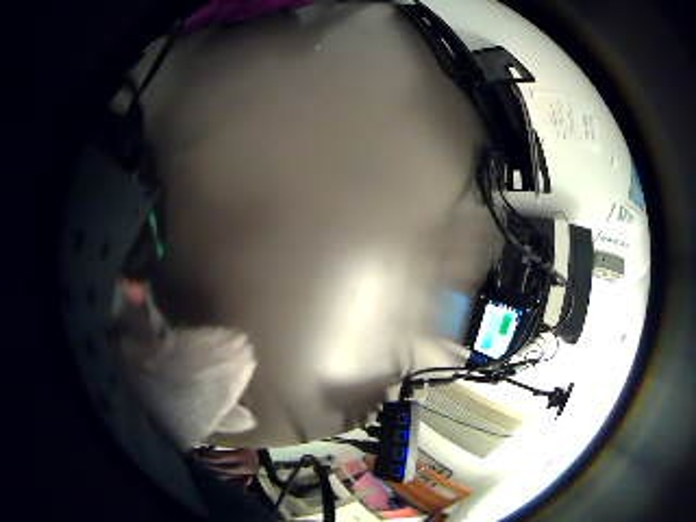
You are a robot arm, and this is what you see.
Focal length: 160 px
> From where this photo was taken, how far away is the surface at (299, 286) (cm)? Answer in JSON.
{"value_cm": 7.9}
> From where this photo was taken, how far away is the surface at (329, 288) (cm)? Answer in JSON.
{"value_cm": 8.8}
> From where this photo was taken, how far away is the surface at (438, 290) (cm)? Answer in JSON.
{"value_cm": 15.8}
